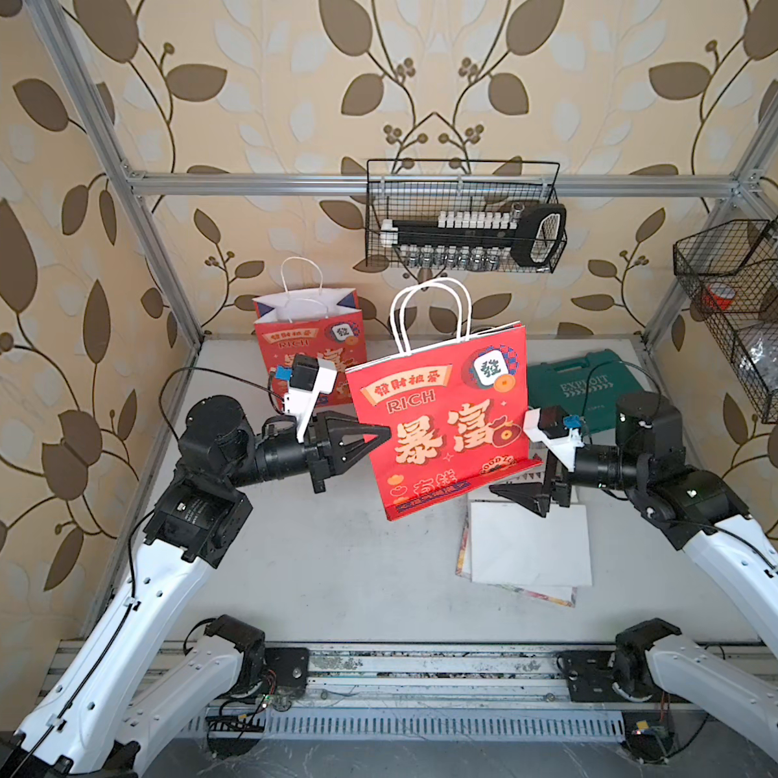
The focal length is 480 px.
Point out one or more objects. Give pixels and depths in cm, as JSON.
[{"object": "floral painted paper bag", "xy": [564, 595], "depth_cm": 83.0}, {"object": "black socket set holder", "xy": [535, 235], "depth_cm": 85.3}, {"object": "aluminium base rail", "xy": [543, 691], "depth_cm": 74.6}, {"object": "clear plastic bag", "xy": [771, 362], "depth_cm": 71.3}]
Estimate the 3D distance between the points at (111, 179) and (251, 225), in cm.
26.3
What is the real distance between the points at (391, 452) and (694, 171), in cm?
83.9
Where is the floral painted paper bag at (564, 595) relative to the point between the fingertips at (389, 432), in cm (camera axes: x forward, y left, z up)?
25.3, -30.1, -30.8
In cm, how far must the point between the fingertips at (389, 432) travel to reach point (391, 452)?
2.9
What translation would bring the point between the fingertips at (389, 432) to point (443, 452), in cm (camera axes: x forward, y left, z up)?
3.8, -6.9, -3.0
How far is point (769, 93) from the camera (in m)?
0.819
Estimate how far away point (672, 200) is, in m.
0.969
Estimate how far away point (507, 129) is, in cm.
86.4
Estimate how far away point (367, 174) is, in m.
0.898
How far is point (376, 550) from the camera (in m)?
0.894
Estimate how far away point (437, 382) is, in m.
0.555
